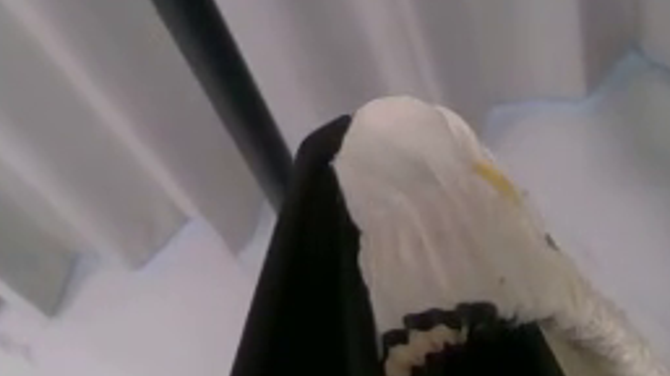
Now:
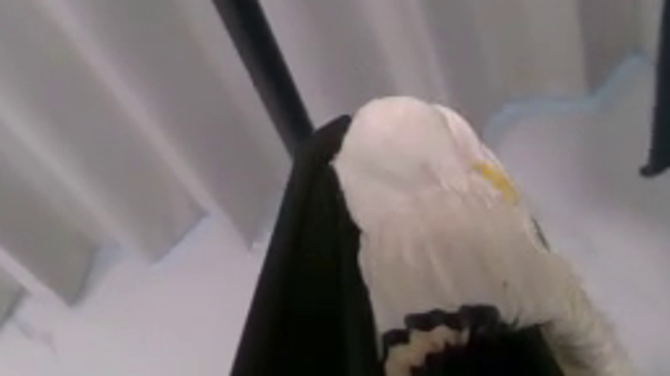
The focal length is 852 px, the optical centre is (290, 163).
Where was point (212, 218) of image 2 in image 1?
[195, 223]
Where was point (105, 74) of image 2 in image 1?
[81, 82]
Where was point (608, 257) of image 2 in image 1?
[608, 265]
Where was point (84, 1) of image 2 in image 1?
[57, 9]
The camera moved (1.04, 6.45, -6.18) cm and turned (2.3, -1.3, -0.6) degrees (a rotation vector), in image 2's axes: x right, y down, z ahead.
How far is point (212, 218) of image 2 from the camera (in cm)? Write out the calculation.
Same point in image 1: (195, 223)
Lens distortion: small
With the camera's turn undone = (195, 223) rotated by (-2.3, 1.3, 0.6) degrees = (213, 256)
Disparity in y = 256 − 218 = 38 px
Pixels from centre = 256 − 163 = 93 px
Depth = (focal length × move down − pixels from centre × move ahead) ÷ disparity = (852 × 6.45 − 93 × (-6.18)) ÷ 38 = (5495.4 − (-574.74)) ÷ 38 = 6070.14 ÷ 38 = 159.7 cm
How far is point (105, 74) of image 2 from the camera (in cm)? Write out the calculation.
Same point in image 1: (81, 82)
Lens distortion: small
With the camera's turn undone = (81, 82) rotated by (-2.3, 1.3, 0.6) degrees = (103, 115)
Disparity in y = 115 − 74 = 41 px
Pixels from centre = 115 − 163 = -48 px
Depth = (focal length × move down − pixels from centre × move ahead) ÷ disparity = (852 × 6.45 − (-48) × (-6.18)) ÷ 41 = (5495.4 − 296.64) ÷ 41 = 5198.76 ÷ 41 = 126.8 cm
